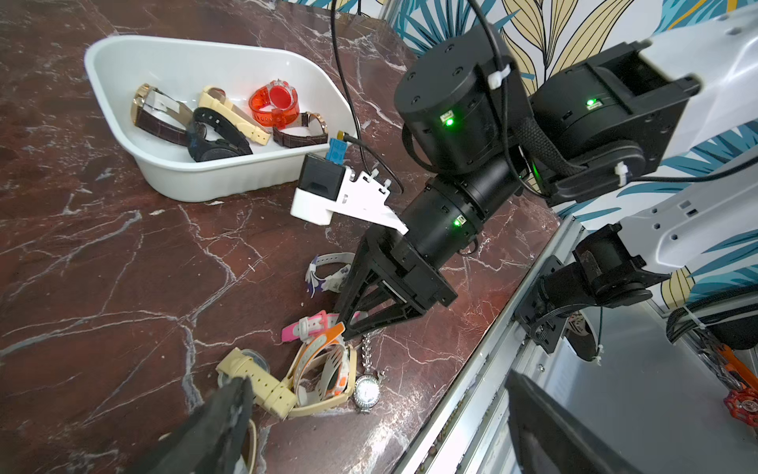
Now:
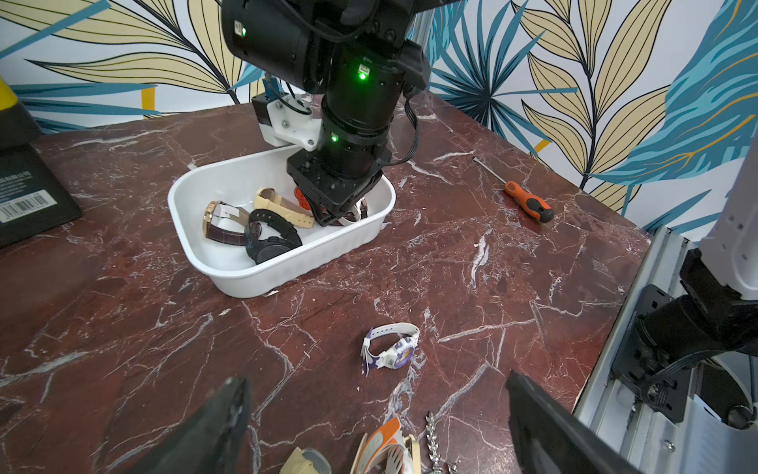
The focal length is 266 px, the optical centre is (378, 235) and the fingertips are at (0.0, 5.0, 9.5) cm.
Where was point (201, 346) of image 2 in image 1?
[125, 243]
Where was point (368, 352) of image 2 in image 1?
[314, 276]
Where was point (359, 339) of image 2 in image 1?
[306, 262]
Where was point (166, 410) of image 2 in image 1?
[80, 301]
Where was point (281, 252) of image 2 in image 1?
[231, 156]
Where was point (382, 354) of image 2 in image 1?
[328, 277]
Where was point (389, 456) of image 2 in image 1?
[327, 359]
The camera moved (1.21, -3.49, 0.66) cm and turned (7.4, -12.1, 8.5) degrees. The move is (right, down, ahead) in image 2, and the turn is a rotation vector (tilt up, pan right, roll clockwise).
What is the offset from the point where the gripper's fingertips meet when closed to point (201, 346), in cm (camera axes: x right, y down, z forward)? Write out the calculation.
Match in image 1: (125, 243)
Lens distortion: small, but non-square pixels can throw off triangulation
Estimated depth ≈ 26.0 cm
Right of the camera ≈ -17.4 cm
Down from the camera ≈ 10.2 cm
From the fingertips = (right, down, depth) − fingertips = (-17.4, 10.2, 26.0) − (0.0, 5.0, 9.5) = (-17.4, 5.2, 16.5) cm
If I closed now, would that point be between the fingertips? no
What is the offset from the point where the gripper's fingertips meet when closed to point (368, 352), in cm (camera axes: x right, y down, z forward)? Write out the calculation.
Match in image 1: (314, 276)
Lens distortion: small, but non-square pixels can throw off triangulation
Estimated depth ≈ 26.3 cm
Right of the camera ≈ -1.0 cm
Down from the camera ≈ 10.8 cm
From the fingertips = (right, down, depth) − fingertips = (-1.0, 10.8, 26.3) − (0.0, 5.0, 9.5) = (-1.0, 5.8, 16.8) cm
If I closed now, would that point be between the fingertips? no
